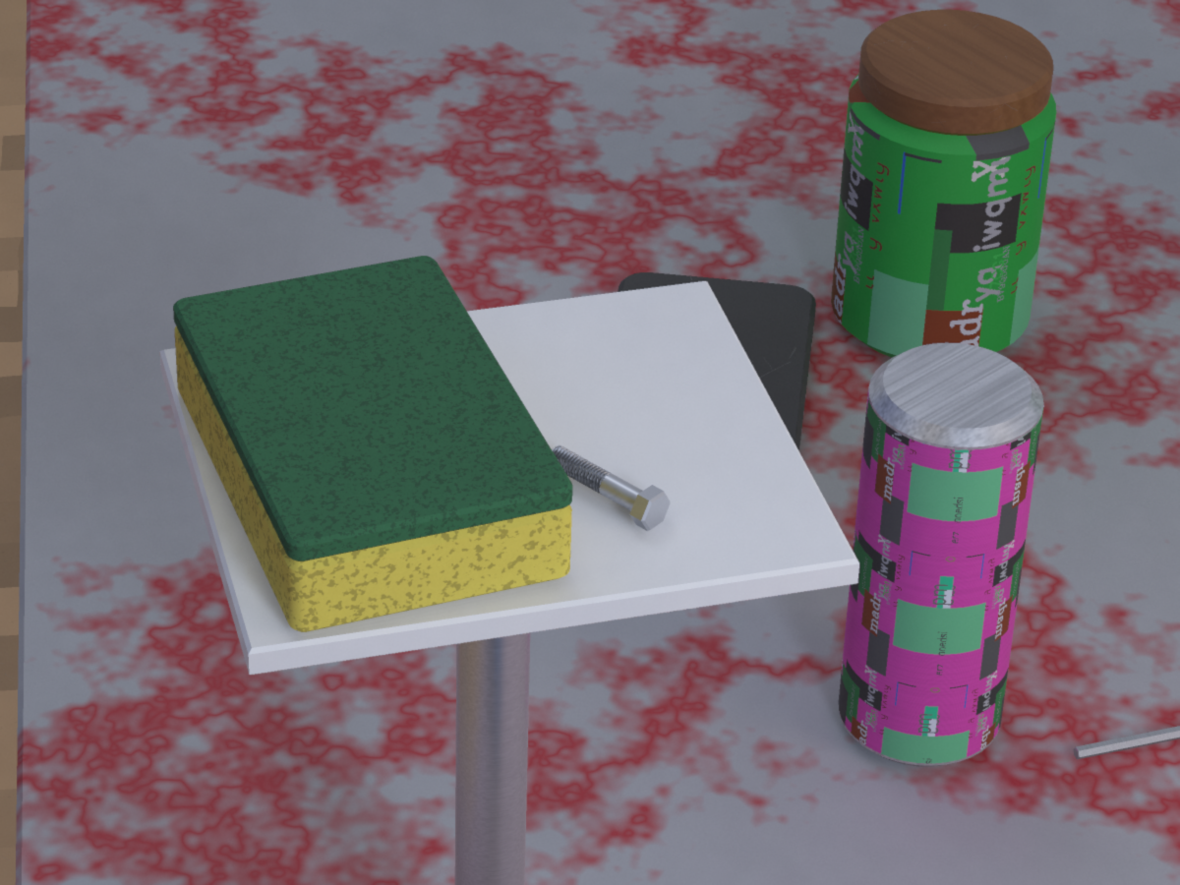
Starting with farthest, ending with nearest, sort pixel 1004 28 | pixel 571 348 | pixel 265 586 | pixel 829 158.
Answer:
1. pixel 829 158
2. pixel 1004 28
3. pixel 571 348
4. pixel 265 586

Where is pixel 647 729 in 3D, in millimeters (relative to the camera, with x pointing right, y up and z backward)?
(19, -93, -1071)

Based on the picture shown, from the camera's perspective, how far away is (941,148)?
1.183 meters

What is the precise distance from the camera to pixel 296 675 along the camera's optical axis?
108.8 cm

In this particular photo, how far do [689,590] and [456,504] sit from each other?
2.48 inches

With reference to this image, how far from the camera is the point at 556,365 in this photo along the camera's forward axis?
858 mm

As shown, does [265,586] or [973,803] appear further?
[973,803]

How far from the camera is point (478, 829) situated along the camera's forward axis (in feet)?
2.923

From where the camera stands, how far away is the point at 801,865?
102.1 centimetres

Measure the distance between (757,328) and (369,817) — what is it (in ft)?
0.974

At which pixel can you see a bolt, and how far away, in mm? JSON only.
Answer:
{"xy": [617, 489], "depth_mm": 804}

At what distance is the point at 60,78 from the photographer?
1.398 metres

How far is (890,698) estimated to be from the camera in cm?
104.2

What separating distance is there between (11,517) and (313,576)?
1710 millimetres

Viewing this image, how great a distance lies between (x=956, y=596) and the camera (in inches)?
39.91

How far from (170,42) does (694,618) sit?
44.2 cm

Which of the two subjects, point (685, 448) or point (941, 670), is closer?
point (685, 448)

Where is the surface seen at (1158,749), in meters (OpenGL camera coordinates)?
(0.184, -0.100, -1.070)

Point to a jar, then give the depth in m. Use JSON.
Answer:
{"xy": [943, 182], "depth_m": 1.189}
